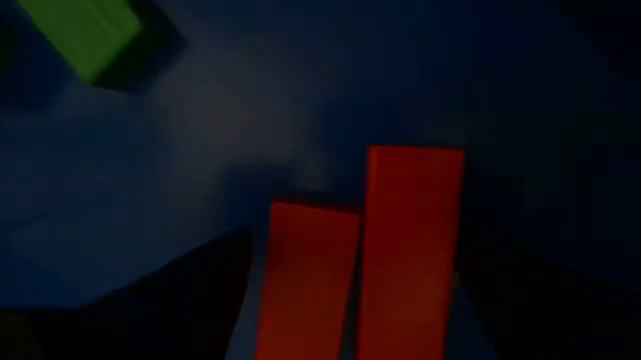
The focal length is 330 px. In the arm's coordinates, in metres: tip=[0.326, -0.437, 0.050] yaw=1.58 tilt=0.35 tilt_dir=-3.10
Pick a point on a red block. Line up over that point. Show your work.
Red block: pixel (415, 174)
Spot straight below the gripper: (354, 236)
Error right in the image ~ 0.019 m
Error up in the image ~ 0.021 m
Image right, in the arm's axes = (cos(yaw), sin(yaw)) = (cos(1.58), sin(1.58)) = (-0.009, 1.000)
Image up, in the arm's axes = (-sin(yaw), cos(yaw)) = (-1.000, -0.009)
Move = error right * image right + error up * image up = 0.019 * (-0.009, 1.000) + 0.021 * (-1.000, -0.009) = (-0.021, 0.019) m
New position = tip + move = (0.326, -0.437) + (-0.021, 0.019) = (0.305, -0.418) m
Length of the move = sqrt((-0.021)**2 + 0.019**2) = 0.028 m
Lined up to begin with (within 0.02 m)? 0.028 >= 0.02, so no
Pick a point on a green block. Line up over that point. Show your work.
Green block: pixel (90, 28)
Spot straight below the gripper: (354, 236)
Error right in the image ~ -0.085 m
Error up in the image ~ 0.068 m
Image right, in the arm's axes = (cos(yaw), sin(yaw)) = (cos(1.58), sin(1.58)) = (-0.009, 1.000)
Image up, in the arm's axes = (-sin(yaw), cos(yaw)) = (-1.000, -0.009)
Move = error right * image right + error up * image up = -0.085 * (-0.009, 1.000) + 0.068 * (-1.000, -0.009) = (-0.067, -0.086) m
New position = tip + move = (0.326, -0.437) + (-0.067, -0.086) = (0.259, -0.523) m
Length of the move = sqrt((-0.067)**2 + (-0.086)**2) = 0.109 m
Lined up to begin with (within 0.02 m)? 0.109 >= 0.02, so no
